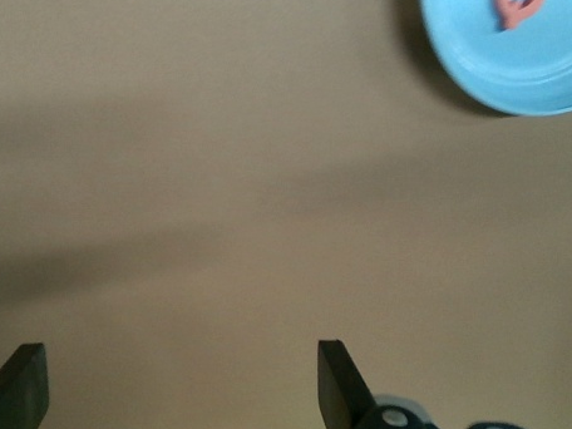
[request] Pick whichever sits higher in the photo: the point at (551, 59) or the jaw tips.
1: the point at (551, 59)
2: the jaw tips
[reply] 1: the point at (551, 59)
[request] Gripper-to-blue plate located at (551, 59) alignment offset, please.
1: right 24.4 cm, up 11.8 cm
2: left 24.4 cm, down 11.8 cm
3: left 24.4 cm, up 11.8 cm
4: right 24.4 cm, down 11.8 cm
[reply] 1: right 24.4 cm, up 11.8 cm
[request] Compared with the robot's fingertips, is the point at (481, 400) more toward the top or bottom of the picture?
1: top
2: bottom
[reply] 2: bottom
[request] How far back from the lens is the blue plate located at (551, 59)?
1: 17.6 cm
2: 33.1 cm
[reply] 2: 33.1 cm
